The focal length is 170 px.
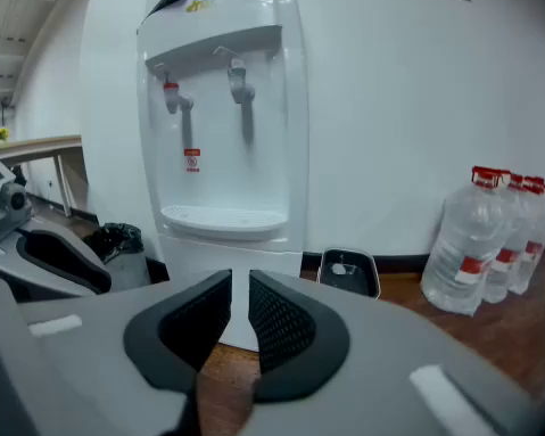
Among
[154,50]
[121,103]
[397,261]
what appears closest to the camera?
[154,50]

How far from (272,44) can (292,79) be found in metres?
0.07

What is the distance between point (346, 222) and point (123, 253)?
731 millimetres

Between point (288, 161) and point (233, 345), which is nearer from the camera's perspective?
point (288, 161)

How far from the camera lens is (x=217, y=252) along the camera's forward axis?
1.000 ft

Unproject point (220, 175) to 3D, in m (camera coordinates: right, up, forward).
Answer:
(-0.088, 0.071, 0.274)

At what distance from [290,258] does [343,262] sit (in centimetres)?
38.6

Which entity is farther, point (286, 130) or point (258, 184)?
point (258, 184)

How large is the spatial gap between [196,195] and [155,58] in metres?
0.26

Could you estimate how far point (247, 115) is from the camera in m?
0.23

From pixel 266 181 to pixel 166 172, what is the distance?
19.5 centimetres

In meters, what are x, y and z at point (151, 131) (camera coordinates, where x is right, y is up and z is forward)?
(-0.210, 0.147, 0.229)

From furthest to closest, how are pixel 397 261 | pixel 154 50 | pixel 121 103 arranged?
pixel 397 261, pixel 121 103, pixel 154 50

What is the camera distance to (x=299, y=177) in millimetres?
235

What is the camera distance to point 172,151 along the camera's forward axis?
0.862 feet

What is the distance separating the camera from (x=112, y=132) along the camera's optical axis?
41.5cm

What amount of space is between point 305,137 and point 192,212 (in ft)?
0.74

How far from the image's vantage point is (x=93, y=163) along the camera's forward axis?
48.4 cm

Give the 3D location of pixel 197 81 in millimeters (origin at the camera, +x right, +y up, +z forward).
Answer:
(-118, 222, 207)

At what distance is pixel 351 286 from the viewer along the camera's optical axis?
520mm

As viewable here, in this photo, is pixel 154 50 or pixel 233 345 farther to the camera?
pixel 233 345

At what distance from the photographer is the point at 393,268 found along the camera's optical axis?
2.159 feet

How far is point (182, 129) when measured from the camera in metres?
0.24
